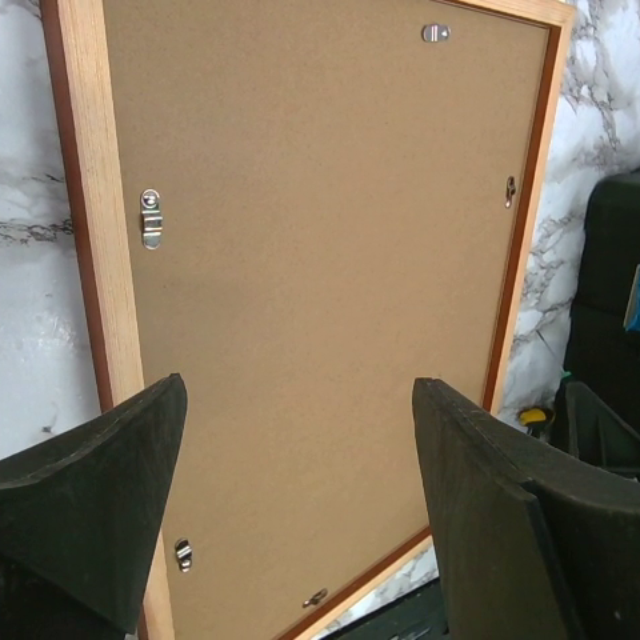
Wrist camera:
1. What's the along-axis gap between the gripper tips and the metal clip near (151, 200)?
Roughly 0.091 metres ahead of the tips.
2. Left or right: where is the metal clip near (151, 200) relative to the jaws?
The answer is left.
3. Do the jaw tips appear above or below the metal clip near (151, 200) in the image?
The jaw tips appear below the metal clip near (151, 200) in the image.
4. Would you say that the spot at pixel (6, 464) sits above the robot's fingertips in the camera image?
No.
